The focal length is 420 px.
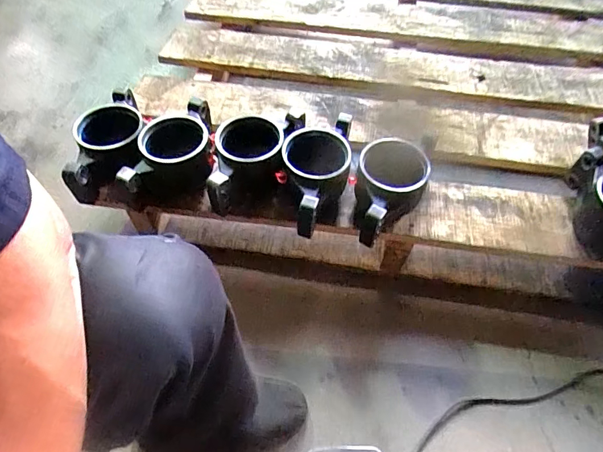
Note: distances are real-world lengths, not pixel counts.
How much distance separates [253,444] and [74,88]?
0.977 metres

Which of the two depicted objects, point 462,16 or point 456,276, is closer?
point 456,276

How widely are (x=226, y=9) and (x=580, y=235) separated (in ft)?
3.146

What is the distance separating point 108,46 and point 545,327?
1.315 metres

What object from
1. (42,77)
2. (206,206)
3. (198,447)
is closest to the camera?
(198,447)

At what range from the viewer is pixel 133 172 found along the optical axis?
67.4 centimetres

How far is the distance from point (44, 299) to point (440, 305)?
71.0cm

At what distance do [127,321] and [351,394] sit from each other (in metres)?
0.529

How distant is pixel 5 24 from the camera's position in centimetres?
128.4

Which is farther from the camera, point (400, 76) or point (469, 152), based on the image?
point (400, 76)

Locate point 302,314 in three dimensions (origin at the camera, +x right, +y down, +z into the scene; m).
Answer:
(0.003, 0.163, 0.775)

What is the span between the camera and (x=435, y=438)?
0.653 m

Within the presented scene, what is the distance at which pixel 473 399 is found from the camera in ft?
2.266

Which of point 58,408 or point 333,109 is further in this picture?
point 333,109

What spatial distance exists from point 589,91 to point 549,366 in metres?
0.669

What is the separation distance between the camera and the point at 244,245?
0.830 meters

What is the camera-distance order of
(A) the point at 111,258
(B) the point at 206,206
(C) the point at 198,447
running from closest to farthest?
(A) the point at 111,258, (C) the point at 198,447, (B) the point at 206,206

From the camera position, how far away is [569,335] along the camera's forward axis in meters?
0.750

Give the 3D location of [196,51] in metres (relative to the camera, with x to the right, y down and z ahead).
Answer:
(-0.250, -0.415, 1.007)

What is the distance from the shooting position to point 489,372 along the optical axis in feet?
2.357

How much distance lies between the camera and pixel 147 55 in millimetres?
1197

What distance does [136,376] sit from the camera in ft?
0.856

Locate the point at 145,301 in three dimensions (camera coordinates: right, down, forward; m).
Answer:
(-0.098, 0.047, 0.265)
